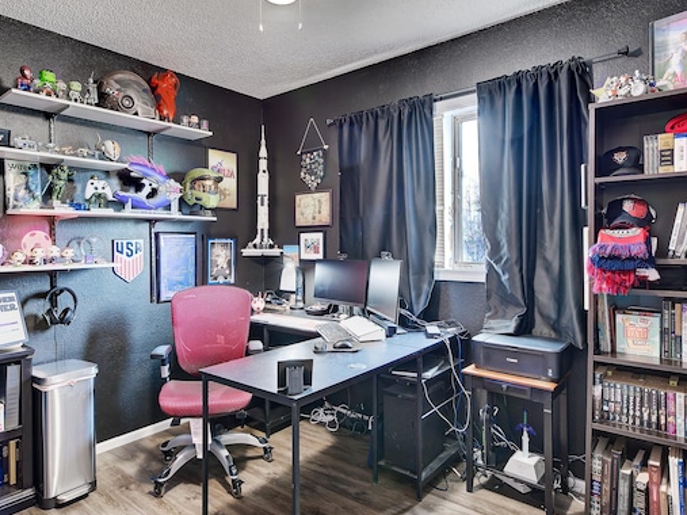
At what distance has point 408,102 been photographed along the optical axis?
3.12 meters

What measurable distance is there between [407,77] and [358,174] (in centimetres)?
74

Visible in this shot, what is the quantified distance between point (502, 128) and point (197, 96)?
91.1 inches

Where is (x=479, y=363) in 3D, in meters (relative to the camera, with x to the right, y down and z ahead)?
(0.74, 0.58, 2.50)

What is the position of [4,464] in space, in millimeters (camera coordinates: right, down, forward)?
(-1807, 1102, 2391)

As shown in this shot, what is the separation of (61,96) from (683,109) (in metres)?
3.34

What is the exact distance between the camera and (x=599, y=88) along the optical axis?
237 cm

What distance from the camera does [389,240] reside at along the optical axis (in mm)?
3246

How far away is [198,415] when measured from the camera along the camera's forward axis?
249cm

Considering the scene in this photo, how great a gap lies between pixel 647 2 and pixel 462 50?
98 centimetres

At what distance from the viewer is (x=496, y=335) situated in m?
2.62

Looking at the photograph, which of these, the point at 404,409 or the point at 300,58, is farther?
the point at 300,58

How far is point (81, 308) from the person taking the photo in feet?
9.56

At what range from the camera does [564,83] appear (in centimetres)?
248

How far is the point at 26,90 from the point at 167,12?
35.3 inches

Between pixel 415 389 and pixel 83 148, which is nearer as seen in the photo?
pixel 415 389

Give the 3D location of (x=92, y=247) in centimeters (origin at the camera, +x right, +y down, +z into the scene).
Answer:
(-163, -6, 295)

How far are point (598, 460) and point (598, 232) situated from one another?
1.10 m

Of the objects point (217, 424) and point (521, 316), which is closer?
point (521, 316)

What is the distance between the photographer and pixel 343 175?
348 centimetres

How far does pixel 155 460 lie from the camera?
287 centimetres
